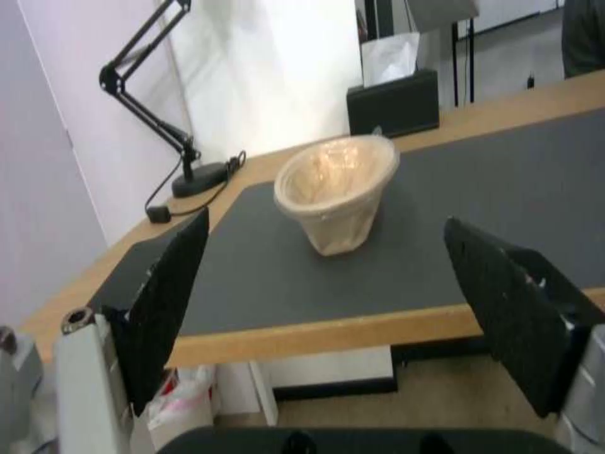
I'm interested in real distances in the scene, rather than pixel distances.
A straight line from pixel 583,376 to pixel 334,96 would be 83.3 centimetres long.
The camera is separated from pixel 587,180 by 36.3 centimetres.
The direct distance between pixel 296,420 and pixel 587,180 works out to 110.6 centimetres.
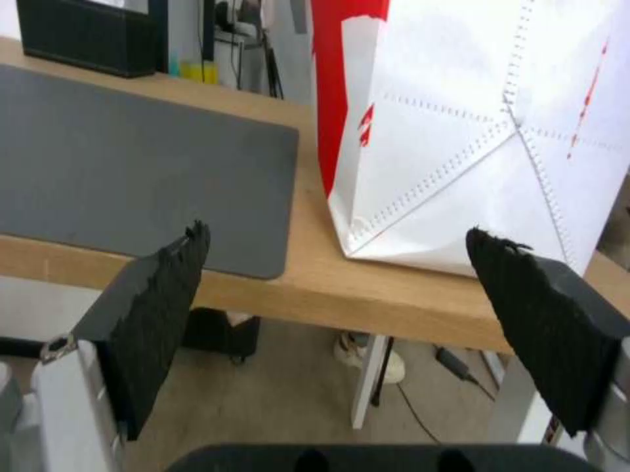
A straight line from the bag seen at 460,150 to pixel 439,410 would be 120.7 centimetres long.
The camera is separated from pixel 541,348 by 9.1 centimetres.
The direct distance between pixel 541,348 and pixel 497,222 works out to 16.0 centimetres.
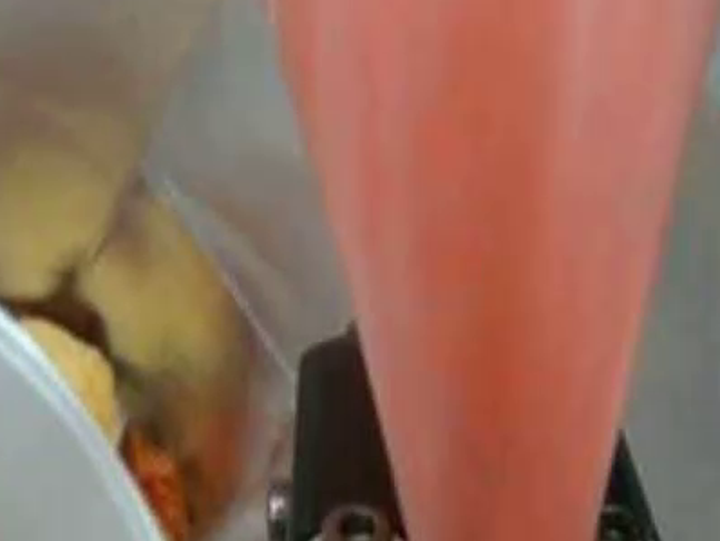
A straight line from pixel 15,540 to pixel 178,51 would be 12.9 centimetres long.
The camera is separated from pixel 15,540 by 27.7 centimetres.
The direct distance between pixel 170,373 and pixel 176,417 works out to 1.4 centimetres.
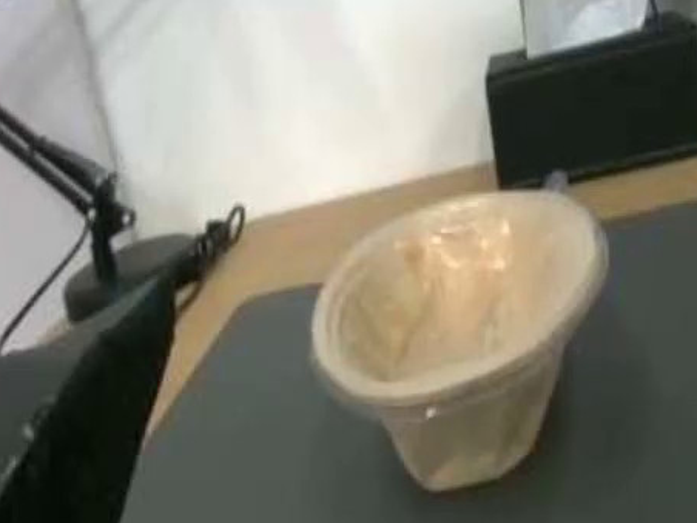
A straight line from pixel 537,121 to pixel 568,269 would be 34.5 centimetres long.
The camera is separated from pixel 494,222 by 46.8 centimetres.
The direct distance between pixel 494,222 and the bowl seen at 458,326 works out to 5.6 centimetres.
